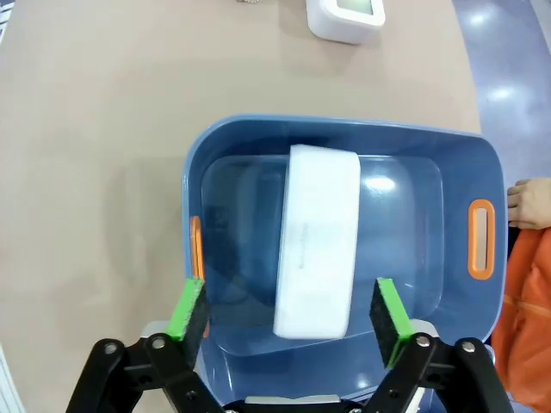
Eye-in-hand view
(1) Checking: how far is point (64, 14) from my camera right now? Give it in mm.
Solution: Point (64, 14) has a depth from the camera of 224 mm.
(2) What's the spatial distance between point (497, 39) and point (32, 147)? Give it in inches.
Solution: Measured in 3D, the distance from point (497, 39) to point (32, 147) is 101.6 in.
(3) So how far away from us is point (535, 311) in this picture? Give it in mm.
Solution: Point (535, 311) sits 368 mm from the camera.
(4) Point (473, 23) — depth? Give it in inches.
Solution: The estimated depth of point (473, 23) from the camera is 60.6 in.
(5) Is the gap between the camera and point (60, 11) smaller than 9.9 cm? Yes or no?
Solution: no
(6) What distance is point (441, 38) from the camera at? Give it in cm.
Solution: Point (441, 38) has a depth from the camera of 33.9 cm.
